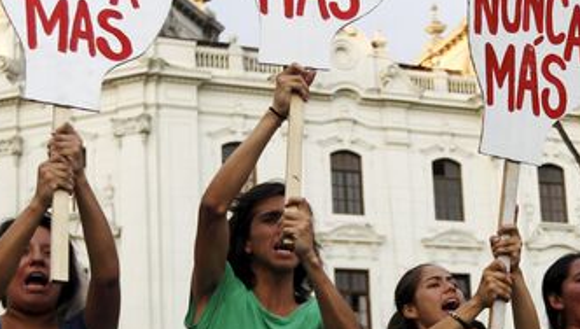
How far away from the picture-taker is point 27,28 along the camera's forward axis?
17.6 ft

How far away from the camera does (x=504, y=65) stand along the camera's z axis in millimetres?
6117

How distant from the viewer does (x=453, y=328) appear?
5.15 m

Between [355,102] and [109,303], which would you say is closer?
[109,303]

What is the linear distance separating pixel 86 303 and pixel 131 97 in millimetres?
28822

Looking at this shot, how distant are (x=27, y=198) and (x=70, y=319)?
1176 inches

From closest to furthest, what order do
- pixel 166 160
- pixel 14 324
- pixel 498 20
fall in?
pixel 14 324
pixel 498 20
pixel 166 160

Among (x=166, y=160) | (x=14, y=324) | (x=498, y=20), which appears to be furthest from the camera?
(x=166, y=160)

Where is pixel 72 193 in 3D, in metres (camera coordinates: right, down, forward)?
(-0.64, 0.08, 4.92)

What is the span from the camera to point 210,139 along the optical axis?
3381 cm

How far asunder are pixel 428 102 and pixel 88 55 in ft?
99.8

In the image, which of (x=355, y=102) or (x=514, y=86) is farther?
(x=355, y=102)

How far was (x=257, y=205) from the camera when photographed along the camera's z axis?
5.24m

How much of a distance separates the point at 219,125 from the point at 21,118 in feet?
13.6

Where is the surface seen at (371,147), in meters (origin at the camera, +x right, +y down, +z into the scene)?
(1.71, -0.35, 34.99)

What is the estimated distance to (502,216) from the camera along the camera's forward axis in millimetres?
5770

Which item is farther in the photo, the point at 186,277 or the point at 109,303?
the point at 186,277

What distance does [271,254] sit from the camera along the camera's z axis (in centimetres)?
511

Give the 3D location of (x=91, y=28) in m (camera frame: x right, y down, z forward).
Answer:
(-0.65, -0.44, 5.46)

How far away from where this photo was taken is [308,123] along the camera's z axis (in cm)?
3476

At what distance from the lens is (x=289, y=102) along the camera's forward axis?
17.0ft

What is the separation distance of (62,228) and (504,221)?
5.56 ft

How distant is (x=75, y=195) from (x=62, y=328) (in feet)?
1.28
